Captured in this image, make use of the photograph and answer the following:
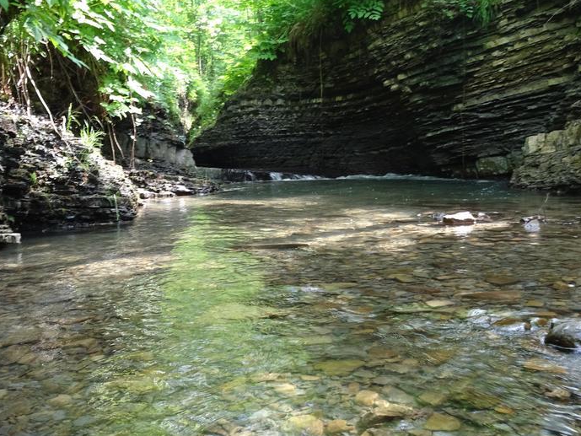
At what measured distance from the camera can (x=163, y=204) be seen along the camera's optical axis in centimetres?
1031

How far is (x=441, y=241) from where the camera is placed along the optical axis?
182 inches

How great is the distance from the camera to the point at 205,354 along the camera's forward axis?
7.47ft

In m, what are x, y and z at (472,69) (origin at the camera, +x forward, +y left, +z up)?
(11.86, -4.80, 3.90)

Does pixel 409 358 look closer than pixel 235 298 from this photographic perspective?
Yes

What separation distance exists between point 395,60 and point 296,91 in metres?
4.61

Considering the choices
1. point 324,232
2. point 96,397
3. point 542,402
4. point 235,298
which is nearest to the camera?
point 542,402

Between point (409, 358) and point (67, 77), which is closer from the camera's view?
point (409, 358)

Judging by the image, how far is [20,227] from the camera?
6584 millimetres

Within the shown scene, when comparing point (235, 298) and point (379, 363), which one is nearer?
point (379, 363)

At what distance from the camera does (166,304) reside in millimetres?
3082

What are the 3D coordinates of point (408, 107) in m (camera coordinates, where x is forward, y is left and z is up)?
(13.71, -3.57, 3.31)

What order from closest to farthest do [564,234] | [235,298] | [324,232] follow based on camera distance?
[235,298] → [564,234] → [324,232]

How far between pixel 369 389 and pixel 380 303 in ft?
3.46

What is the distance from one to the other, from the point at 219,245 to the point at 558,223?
3882 millimetres

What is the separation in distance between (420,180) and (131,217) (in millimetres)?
9143

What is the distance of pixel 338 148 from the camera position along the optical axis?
17193mm

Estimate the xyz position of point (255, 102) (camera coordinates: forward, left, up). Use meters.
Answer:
(17.83, 1.26, 4.37)

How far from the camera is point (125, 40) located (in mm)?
8559

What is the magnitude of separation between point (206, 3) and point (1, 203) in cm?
1919

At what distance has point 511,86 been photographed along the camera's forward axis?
36.6ft

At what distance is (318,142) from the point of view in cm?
1748

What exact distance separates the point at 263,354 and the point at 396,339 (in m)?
0.68
